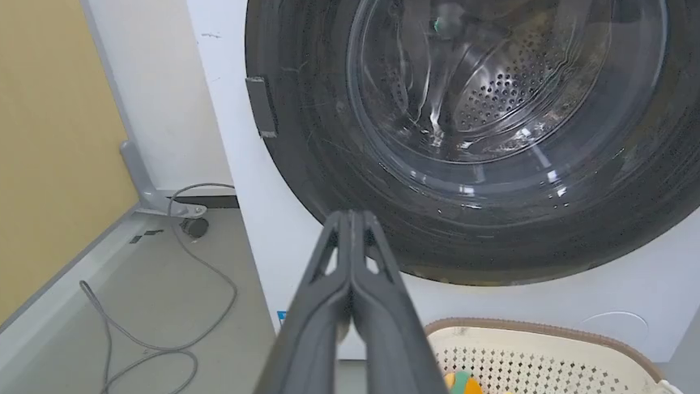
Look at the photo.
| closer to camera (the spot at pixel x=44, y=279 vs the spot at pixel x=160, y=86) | the spot at pixel x=44, y=279 |
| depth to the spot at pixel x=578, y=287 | 51.8 cm |
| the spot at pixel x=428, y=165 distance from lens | 49.0 cm |
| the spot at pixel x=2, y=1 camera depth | 72.8 cm |
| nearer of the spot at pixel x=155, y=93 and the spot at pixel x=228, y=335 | the spot at pixel x=228, y=335 |
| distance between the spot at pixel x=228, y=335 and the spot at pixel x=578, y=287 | 62.5 cm |
